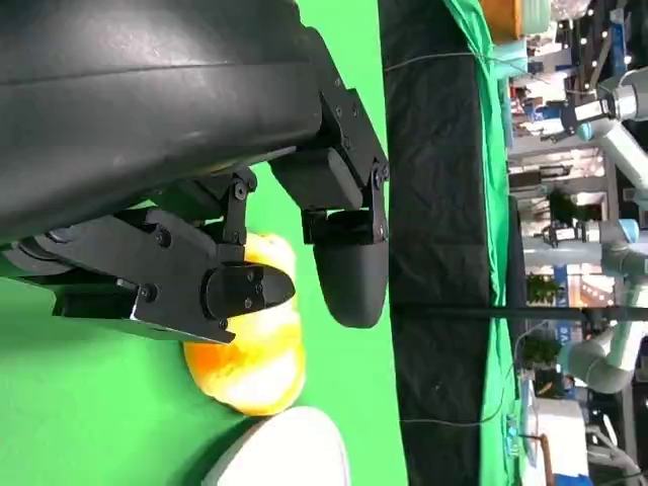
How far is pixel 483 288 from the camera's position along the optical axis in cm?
78.7

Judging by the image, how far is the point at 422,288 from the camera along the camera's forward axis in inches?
33.38

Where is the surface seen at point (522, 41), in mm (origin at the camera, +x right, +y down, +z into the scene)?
(427, -452, 872)

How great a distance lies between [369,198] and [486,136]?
0.78 metres

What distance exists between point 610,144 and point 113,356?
1.61 metres

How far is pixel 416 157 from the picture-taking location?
858 millimetres

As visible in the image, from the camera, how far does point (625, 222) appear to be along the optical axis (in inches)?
49.24

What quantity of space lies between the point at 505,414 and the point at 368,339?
63.7 cm

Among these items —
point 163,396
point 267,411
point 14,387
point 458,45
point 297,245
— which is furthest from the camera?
point 458,45

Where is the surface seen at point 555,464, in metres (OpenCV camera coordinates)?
(0.994, 0.973, 1.734)

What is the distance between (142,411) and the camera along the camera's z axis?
0.18 metres

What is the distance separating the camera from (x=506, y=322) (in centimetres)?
90.9

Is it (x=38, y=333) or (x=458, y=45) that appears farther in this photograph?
(x=458, y=45)

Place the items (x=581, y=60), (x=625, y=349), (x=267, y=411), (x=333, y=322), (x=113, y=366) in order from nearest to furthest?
(x=113, y=366) → (x=267, y=411) → (x=333, y=322) → (x=625, y=349) → (x=581, y=60)

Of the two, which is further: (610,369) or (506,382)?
(610,369)

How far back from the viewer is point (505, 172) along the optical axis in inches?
35.76

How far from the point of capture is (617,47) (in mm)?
4271

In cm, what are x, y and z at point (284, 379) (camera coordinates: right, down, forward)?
(-2.4, 7.0, 20.7)

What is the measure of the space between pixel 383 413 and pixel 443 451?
46.2cm

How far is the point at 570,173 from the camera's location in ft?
14.63

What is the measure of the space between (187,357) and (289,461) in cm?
12.6

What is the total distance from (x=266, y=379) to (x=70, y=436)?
0.08 meters
